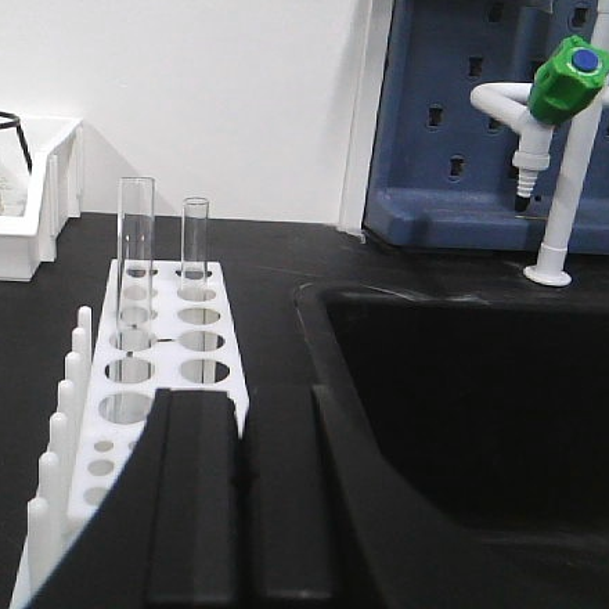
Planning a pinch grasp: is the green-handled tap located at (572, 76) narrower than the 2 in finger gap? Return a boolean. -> true
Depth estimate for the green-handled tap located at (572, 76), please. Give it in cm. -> 44.0 cm
